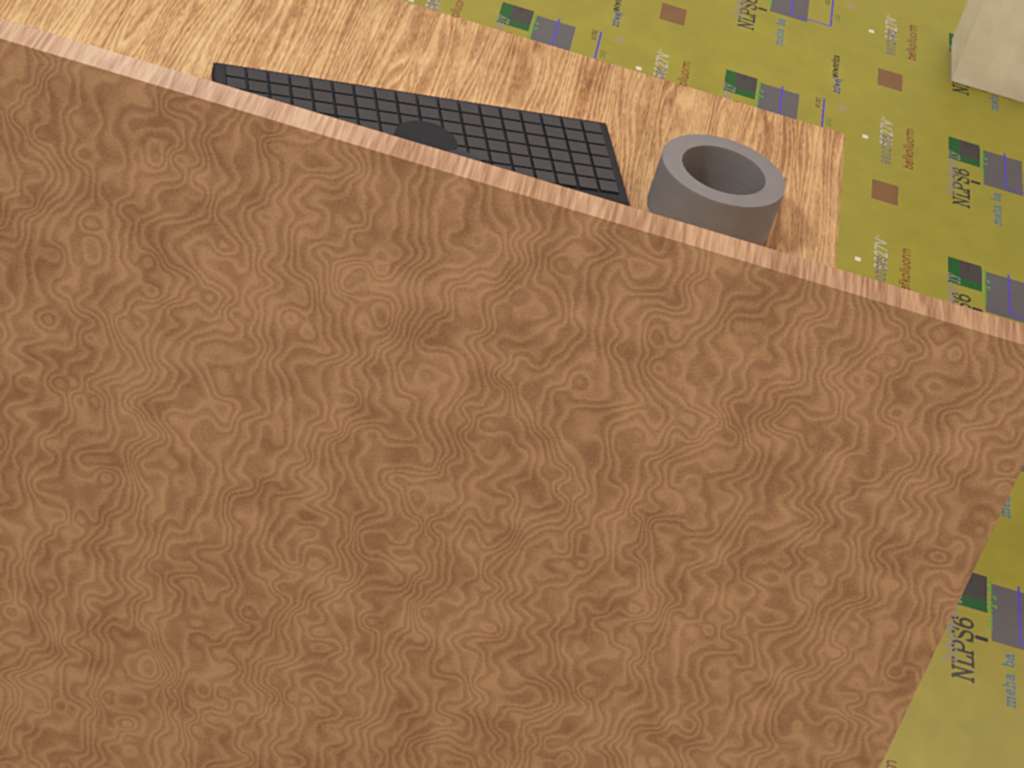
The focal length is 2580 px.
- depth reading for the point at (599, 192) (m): 2.2
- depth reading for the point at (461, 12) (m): 4.0
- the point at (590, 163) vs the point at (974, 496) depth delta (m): 0.8
